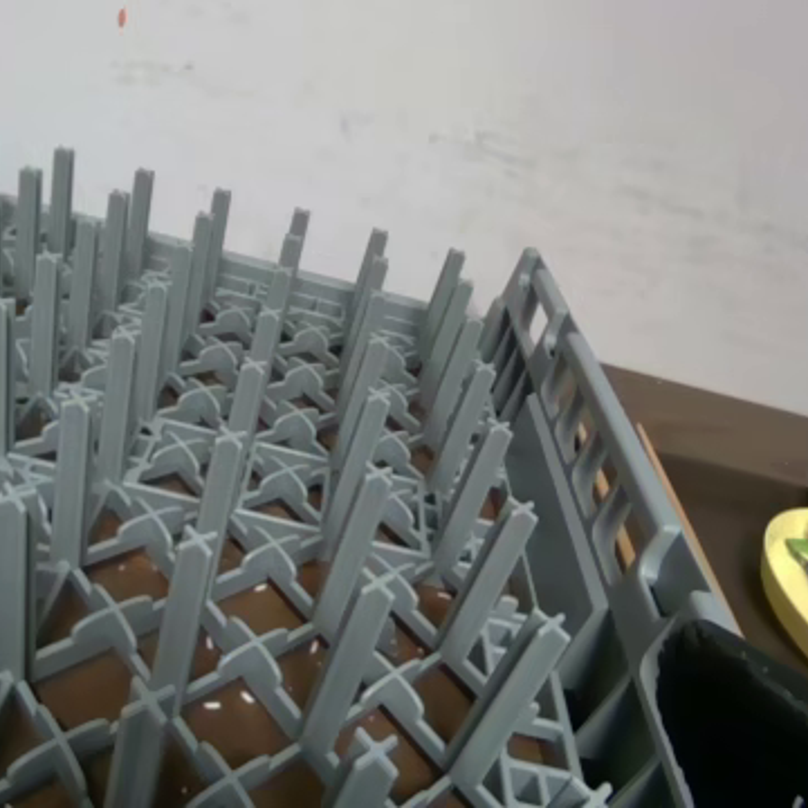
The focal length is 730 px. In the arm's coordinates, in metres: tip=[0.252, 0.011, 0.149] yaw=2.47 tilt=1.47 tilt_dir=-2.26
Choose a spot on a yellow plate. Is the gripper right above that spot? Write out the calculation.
Yellow plate: pixel (793, 598)
Spot straight below the gripper: below the picture
Error right in the picture ≈ 0.291 m
Error up in the picture ≈ 0.204 m
Picture right, in the arm's axes = (cos(yaw), sin(yaw)) = (cos(2.47), sin(2.47)) = (-0.783, 0.622)
Picture up, in the arm's axes = (-sin(yaw), cos(yaw)) = (-0.622, -0.783)
Move = error right × picture right + error up × picture up = 0.291 × (-0.783, 0.622) + 0.204 × (-0.622, -0.783) = (-0.355, 0.021) m
Goal = tip + move = (0.252, 0.011) + (-0.355, 0.021) = (-0.103, 0.032) m
Length of the move = √((-0.355)² + 0.021²) = 0.356 m
Lined up (within 0.02 m)? 0.356 ≥ 0.02, so no
